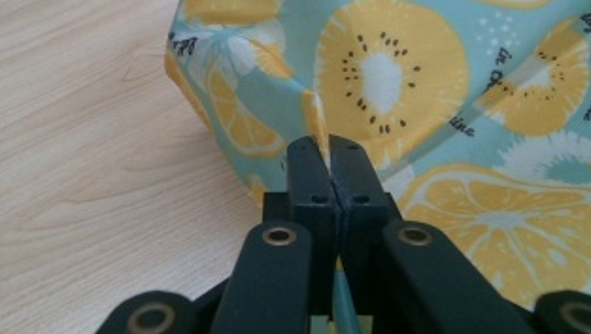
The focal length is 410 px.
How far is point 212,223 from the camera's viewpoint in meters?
0.192

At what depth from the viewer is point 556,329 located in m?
0.056

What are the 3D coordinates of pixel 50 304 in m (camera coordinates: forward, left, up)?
(0.170, 0.104, -0.058)

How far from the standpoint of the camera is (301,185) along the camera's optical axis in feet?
0.284

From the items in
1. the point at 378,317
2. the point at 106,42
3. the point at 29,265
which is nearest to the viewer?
the point at 378,317

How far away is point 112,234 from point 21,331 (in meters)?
0.050

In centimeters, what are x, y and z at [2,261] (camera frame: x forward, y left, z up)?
(17.5, 12.9, -4.2)

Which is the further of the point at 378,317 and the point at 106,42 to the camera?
the point at 106,42

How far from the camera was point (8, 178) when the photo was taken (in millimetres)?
192

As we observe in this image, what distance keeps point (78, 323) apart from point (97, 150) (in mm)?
82

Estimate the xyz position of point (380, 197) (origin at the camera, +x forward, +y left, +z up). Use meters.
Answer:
(0.084, -0.017, -0.006)

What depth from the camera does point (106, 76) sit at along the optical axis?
8.79 inches

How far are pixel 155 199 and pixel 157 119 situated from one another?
4.5 centimetres

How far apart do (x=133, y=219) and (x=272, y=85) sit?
0.105m

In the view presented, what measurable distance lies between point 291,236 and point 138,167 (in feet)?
0.493

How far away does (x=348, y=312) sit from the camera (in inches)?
3.30

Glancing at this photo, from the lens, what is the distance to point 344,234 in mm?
83

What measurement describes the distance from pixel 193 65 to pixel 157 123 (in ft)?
0.224

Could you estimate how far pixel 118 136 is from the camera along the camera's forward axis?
0.207 m

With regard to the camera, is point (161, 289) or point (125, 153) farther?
point (125, 153)

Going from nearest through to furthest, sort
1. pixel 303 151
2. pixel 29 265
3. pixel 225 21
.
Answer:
pixel 303 151 < pixel 225 21 < pixel 29 265

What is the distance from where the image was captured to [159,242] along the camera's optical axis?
186 millimetres
